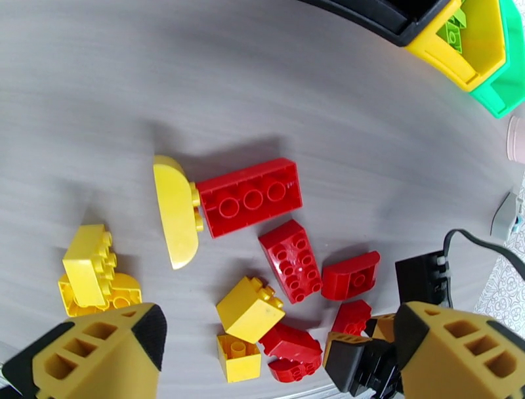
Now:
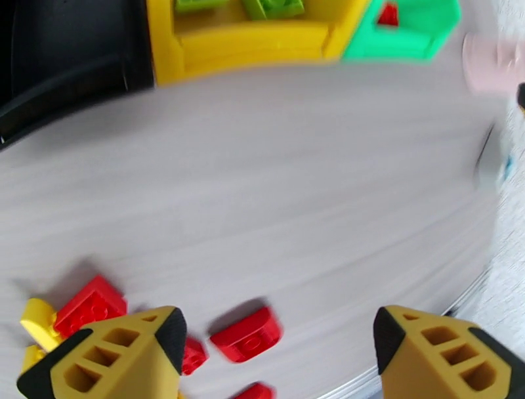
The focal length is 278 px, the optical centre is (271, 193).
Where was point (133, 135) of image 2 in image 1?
[360, 67]
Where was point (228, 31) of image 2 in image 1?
[447, 47]
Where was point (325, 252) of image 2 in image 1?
[414, 222]
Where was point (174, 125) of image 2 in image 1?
[383, 78]
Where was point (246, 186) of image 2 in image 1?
[401, 144]
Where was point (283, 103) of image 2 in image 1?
[430, 104]
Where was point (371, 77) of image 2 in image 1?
[466, 115]
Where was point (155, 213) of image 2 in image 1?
[350, 129]
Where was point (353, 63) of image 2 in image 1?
[461, 101]
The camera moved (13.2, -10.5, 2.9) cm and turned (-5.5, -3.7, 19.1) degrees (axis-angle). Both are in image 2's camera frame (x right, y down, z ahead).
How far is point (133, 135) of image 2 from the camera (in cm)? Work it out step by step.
In image 1: (360, 67)
Lens distortion: too large to triangulate
Estimated depth: about 15.5 cm
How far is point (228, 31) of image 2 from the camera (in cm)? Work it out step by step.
In image 1: (447, 47)
Lens distortion: too large to triangulate
Estimated depth: about 11.9 cm
